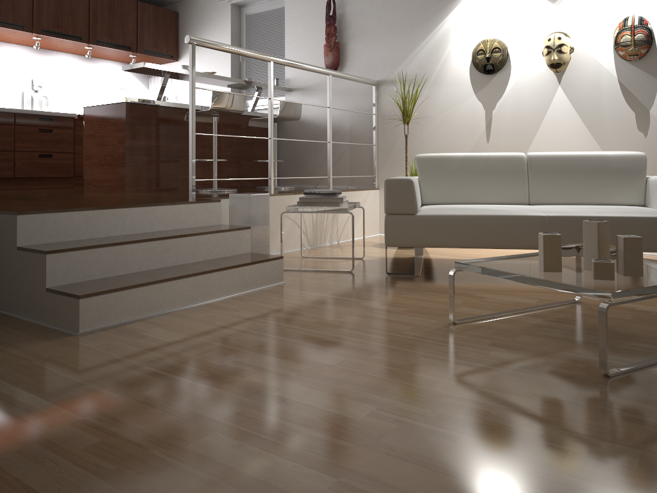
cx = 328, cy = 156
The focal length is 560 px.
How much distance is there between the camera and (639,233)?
295 centimetres

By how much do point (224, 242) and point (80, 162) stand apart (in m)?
3.71

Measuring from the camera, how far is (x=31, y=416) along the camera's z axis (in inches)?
56.7

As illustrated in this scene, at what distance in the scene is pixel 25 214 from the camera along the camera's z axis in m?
2.49

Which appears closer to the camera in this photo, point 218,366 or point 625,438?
point 625,438

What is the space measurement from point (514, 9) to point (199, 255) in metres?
3.33

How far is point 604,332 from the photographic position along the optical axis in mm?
1685

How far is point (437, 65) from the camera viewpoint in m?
5.10

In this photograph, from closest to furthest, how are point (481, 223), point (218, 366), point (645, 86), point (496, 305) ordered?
point (218, 366)
point (496, 305)
point (481, 223)
point (645, 86)

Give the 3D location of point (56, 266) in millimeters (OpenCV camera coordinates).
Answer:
(-1136, 459, 2344)

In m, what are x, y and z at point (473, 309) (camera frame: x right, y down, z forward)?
(0.65, 0.68, 2.52)

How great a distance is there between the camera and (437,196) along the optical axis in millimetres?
3747

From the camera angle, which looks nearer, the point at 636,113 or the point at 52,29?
the point at 636,113

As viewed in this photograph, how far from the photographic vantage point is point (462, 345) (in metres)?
2.01

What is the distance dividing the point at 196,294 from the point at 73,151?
4113 millimetres

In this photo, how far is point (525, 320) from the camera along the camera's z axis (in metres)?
2.33

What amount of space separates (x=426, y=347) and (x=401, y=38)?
150 inches

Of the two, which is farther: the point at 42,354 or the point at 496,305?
the point at 496,305

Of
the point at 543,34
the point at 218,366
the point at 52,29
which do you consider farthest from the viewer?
the point at 52,29

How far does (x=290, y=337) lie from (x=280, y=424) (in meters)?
0.72

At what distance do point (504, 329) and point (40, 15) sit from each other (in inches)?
219

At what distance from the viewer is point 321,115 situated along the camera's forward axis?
19.2 feet

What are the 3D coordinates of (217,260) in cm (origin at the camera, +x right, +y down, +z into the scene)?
(-59, 55, 300)
